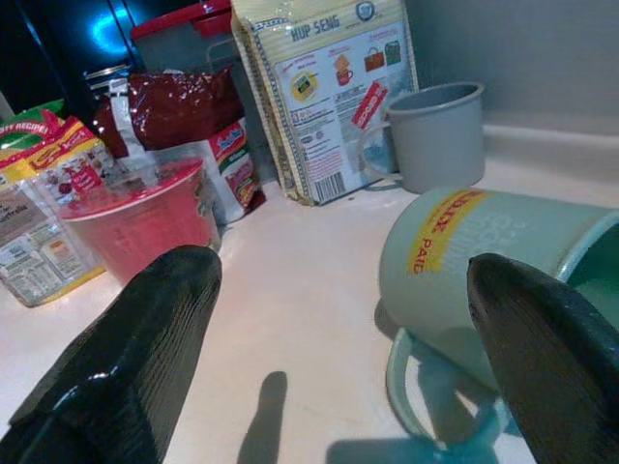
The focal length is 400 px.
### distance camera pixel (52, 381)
around 5.7 centimeters

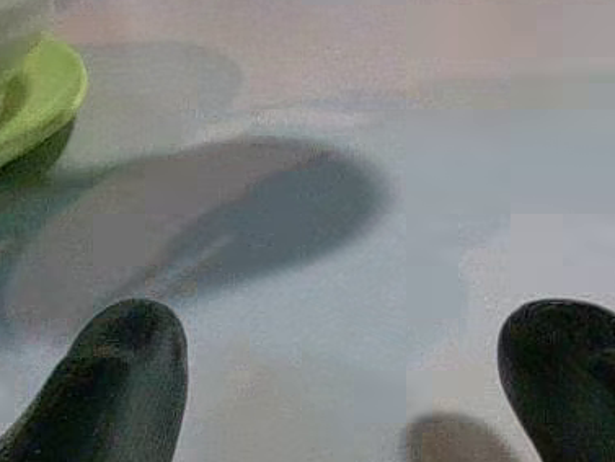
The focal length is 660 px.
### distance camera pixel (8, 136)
around 22.3 centimeters

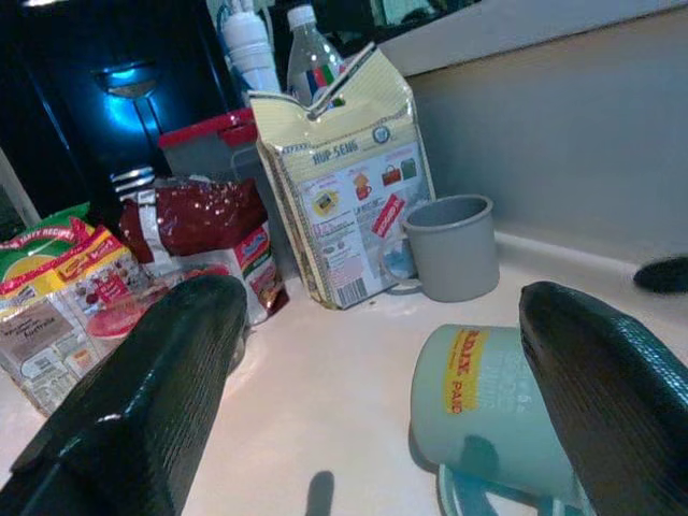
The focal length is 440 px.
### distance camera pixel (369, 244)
around 45.3 centimeters

